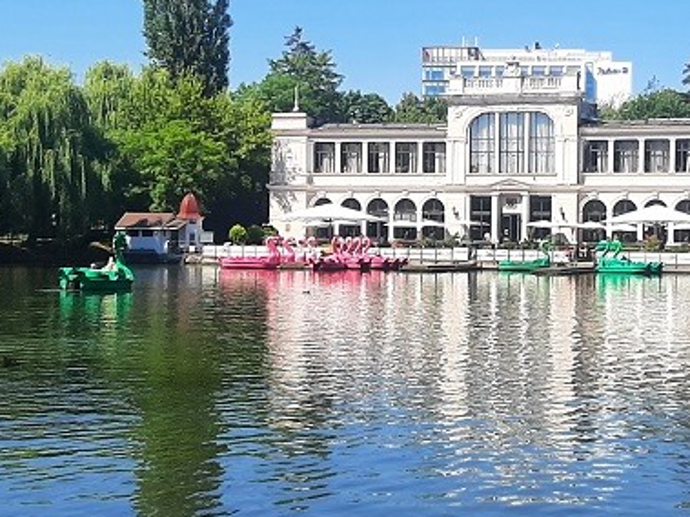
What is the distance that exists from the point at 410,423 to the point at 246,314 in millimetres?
19122

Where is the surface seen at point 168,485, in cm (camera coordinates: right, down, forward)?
(-175, 226, 1297)

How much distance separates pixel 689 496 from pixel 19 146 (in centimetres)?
5715

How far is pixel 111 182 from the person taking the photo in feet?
231

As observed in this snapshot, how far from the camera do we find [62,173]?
65907 millimetres

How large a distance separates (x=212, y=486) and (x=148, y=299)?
29.1 m

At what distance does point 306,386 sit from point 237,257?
4635 cm

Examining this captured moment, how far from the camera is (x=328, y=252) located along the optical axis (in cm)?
6455

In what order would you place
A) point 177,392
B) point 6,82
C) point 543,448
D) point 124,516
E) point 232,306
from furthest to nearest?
point 6,82 > point 232,306 > point 177,392 > point 543,448 > point 124,516

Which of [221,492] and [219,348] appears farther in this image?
[219,348]

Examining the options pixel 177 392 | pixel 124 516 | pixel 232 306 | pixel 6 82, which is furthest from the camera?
pixel 6 82

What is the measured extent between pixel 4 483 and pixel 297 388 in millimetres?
7497

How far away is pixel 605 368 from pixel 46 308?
18.6 metres

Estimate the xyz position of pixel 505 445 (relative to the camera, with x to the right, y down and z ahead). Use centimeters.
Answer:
(190, 221, 1507)

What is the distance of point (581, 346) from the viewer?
2678 centimetres

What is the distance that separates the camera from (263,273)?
6084 centimetres

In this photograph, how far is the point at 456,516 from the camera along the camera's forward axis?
11.5 metres

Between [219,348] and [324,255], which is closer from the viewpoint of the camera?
[219,348]

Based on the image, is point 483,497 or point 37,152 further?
point 37,152

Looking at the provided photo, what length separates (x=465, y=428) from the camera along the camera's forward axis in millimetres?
16228

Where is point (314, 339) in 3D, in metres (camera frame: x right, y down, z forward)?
(-0.66, 1.78, 28.19)

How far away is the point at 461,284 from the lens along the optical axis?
52266 mm

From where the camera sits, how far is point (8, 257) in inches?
2586
